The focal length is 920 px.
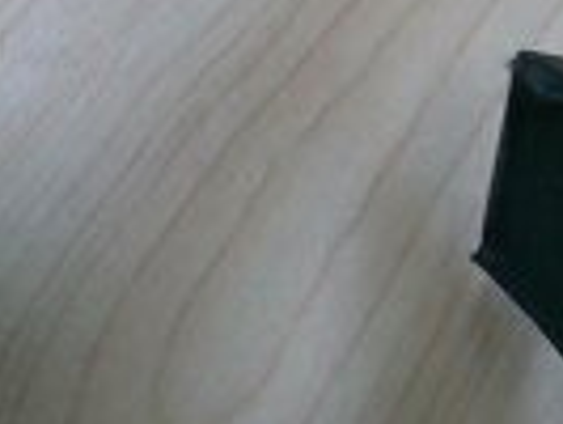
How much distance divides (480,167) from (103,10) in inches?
2.03

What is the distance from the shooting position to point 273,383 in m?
0.11

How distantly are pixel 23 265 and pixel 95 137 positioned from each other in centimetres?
1.9

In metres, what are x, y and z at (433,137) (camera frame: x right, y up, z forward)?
(0.018, 0.009, 0.120)

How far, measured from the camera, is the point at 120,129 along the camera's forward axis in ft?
0.38

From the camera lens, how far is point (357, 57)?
0.12 meters

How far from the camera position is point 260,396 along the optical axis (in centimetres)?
11.0

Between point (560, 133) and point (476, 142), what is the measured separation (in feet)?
0.09

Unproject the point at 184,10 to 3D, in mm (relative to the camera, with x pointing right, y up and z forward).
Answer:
(-13, 27, 122)

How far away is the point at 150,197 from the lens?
0.375 ft

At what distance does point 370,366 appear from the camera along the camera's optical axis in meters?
0.11

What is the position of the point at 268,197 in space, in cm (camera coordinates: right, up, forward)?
(-0.2, 0.2, 11.6)

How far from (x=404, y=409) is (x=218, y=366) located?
0.02m

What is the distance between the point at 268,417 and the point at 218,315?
13mm

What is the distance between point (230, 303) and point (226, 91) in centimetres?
2.7

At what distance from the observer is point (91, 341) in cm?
10.9

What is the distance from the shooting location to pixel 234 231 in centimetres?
11.4

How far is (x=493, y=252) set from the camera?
0.381 feet
